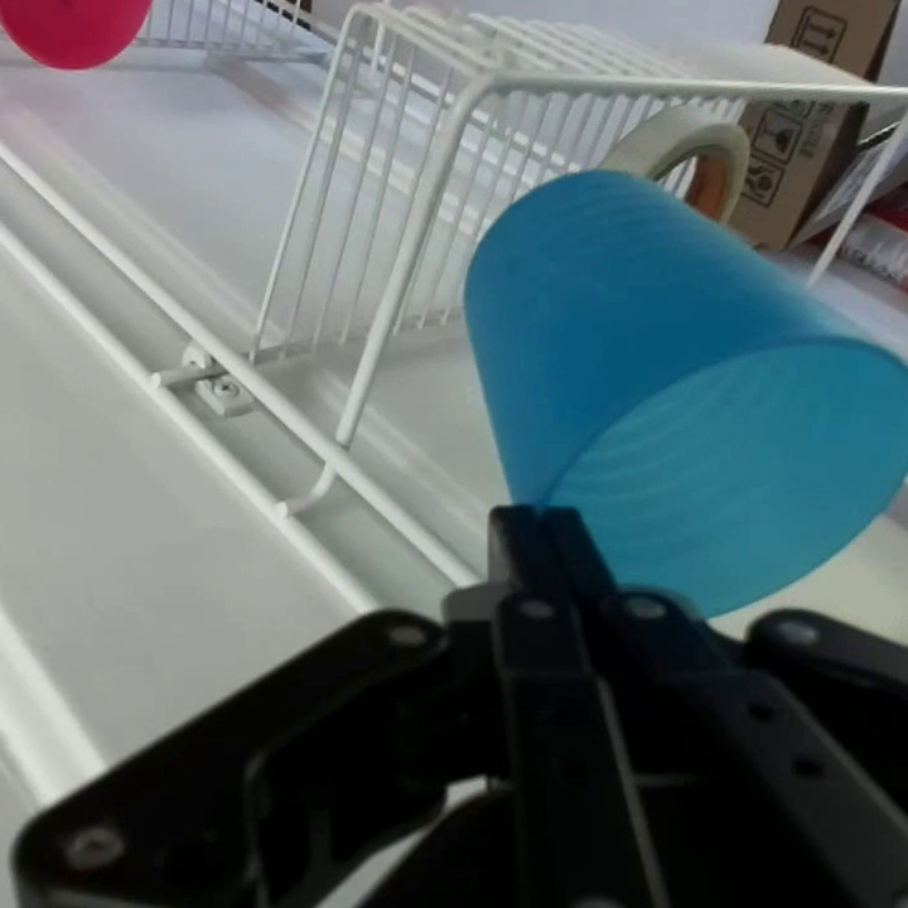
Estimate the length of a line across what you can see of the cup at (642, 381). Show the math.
Real span ~ 9.6 cm
Endpoints: (474, 255), (852, 539)
Span in pixels = sqrt((852 - 474)**2 + (539 - 255)**2) = 473 px
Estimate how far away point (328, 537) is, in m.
0.255
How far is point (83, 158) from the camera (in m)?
0.426
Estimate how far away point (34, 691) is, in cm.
19.7
